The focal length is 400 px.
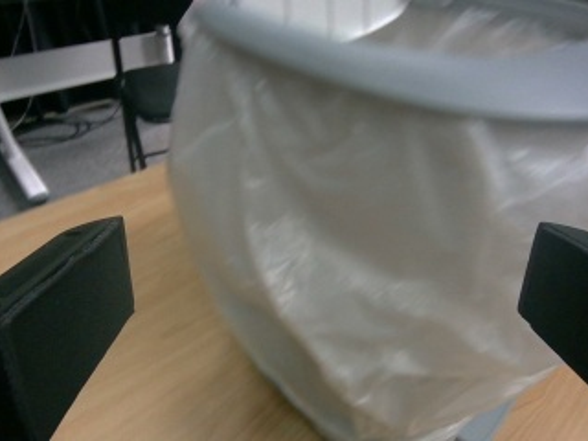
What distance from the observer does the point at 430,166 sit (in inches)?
4.87

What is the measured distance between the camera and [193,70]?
0.574 feet

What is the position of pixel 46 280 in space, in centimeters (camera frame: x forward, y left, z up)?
(6.1, 3.9, -0.9)

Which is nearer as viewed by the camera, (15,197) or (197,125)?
(197,125)

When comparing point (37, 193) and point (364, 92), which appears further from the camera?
point (37, 193)

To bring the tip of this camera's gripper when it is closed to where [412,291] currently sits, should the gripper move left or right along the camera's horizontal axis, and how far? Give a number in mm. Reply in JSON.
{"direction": "right", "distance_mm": 35}

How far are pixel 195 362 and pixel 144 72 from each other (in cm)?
119.4

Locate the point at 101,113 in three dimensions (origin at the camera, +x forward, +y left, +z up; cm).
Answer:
(194.7, 94.6, 53.0)

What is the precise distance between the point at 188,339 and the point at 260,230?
197 mm

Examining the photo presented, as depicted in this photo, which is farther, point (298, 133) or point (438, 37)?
point (438, 37)

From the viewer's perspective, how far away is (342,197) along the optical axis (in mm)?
147

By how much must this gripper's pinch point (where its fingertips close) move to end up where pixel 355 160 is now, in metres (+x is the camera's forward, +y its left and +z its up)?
(0.025, -0.013, 0.028)

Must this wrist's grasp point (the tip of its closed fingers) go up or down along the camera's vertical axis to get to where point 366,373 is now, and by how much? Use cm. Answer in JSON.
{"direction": "down", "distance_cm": 5.3}

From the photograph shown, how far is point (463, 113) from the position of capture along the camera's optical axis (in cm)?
11.3

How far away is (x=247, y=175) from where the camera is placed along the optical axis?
0.168 metres

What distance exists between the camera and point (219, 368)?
308 millimetres

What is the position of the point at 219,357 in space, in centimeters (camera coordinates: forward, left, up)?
(31.6, 5.9, -10.9)

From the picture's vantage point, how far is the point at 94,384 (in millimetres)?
293

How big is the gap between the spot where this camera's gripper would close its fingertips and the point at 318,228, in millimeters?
45

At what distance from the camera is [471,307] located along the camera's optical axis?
0.459 feet

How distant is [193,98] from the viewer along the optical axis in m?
0.177

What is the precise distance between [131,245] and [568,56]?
39.0 centimetres

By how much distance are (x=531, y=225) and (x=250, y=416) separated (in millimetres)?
235

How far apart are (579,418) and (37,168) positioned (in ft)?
6.176

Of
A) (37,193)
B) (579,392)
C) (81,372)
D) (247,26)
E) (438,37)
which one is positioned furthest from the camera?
(37,193)

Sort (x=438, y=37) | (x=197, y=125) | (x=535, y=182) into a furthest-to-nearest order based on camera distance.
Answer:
(x=438, y=37)
(x=197, y=125)
(x=535, y=182)

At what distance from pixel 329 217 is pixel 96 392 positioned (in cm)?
24.5
